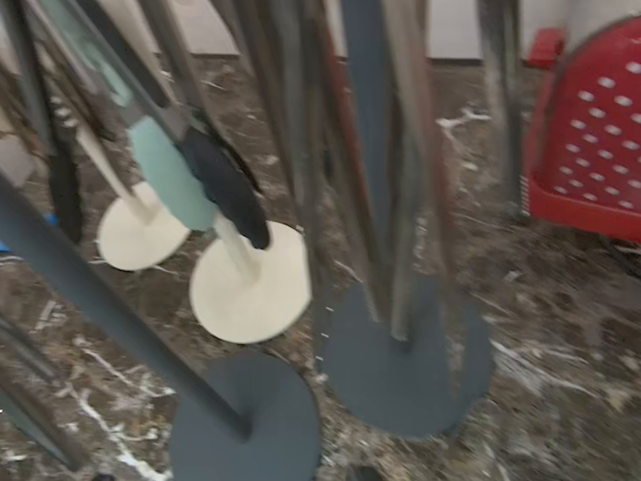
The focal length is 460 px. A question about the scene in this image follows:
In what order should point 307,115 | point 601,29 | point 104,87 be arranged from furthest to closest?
1. point 601,29
2. point 104,87
3. point 307,115

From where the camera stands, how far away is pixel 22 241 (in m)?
0.164

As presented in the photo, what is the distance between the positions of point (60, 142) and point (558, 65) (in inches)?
14.03

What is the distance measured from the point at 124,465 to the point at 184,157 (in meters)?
0.305

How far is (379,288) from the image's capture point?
237 mm

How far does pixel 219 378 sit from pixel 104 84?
28.4cm

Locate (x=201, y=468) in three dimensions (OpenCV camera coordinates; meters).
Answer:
(-0.107, 0.185, 0.394)

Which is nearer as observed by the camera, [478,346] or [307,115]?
[307,115]

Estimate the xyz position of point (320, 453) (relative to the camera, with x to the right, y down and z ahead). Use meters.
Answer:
(-0.005, 0.163, 0.389)

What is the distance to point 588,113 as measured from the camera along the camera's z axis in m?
0.370

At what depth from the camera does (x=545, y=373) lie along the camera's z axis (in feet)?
1.312

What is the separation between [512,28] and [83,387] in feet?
1.571

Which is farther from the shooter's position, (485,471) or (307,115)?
(485,471)

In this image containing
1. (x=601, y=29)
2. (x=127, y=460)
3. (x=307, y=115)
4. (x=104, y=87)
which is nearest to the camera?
(x=307, y=115)

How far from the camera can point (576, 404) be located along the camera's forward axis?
0.386 m

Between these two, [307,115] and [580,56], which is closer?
[307,115]

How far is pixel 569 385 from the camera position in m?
0.394

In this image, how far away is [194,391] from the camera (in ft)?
1.000

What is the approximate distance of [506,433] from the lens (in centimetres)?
38.2

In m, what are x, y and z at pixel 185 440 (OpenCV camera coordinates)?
(-0.126, 0.170, 0.408)

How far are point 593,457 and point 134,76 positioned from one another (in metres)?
0.383

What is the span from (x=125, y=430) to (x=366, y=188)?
1.196ft

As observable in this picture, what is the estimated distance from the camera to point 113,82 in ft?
0.798
